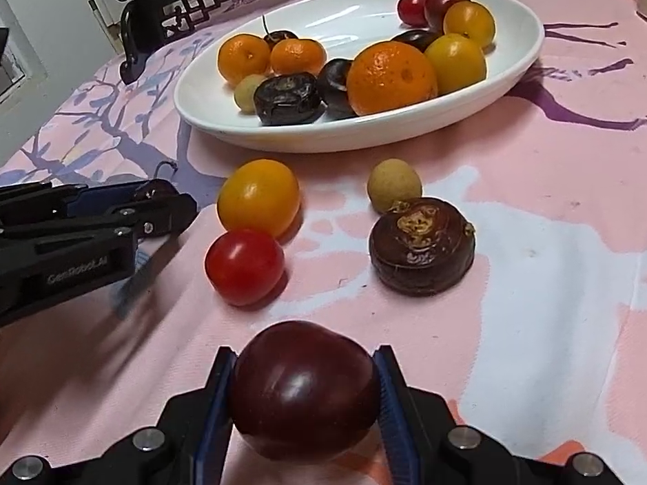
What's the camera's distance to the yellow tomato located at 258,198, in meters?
0.181 m.

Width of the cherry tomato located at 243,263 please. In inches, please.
1.2 in.

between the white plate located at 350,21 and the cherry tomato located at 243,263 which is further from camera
The white plate.

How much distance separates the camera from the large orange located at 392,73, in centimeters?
18.3 cm.

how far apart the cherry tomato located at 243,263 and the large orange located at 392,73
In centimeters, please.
11.1 cm.

